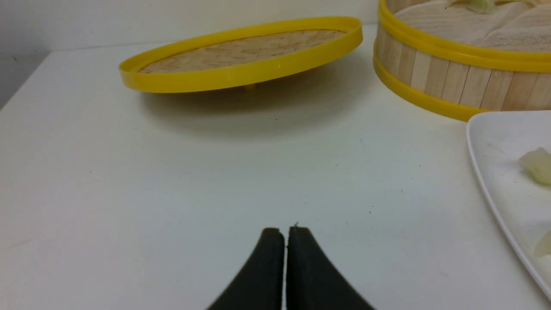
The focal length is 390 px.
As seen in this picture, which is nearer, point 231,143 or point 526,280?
point 526,280

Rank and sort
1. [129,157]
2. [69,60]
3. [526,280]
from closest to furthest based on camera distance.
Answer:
1. [526,280]
2. [129,157]
3. [69,60]

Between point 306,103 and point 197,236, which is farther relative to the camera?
point 306,103

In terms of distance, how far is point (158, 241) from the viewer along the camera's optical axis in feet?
0.940

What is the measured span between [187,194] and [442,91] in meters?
0.264

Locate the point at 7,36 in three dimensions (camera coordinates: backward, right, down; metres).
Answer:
(-0.535, -0.372, -0.170)

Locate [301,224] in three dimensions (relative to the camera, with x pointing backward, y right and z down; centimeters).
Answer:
(-29.5, 1.8, 4.9)

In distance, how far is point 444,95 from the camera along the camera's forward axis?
0.385 m

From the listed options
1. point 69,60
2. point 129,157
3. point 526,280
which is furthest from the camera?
point 69,60

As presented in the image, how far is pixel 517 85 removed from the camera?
1.152ft

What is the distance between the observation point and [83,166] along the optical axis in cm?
35.2

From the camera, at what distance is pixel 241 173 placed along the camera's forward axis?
1.113ft

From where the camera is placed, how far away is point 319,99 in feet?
1.405

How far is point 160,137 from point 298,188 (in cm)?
15.2

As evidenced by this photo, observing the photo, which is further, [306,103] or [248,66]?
[306,103]

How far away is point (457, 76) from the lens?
36.6 centimetres

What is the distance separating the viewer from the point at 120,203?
317 mm

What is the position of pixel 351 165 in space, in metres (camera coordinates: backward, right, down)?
(-0.344, 0.066, 0.005)

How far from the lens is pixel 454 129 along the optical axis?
0.381 metres

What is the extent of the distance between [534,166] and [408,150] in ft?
0.321

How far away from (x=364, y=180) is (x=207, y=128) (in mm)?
165

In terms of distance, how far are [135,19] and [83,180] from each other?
29.0cm

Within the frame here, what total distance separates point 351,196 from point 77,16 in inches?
17.69
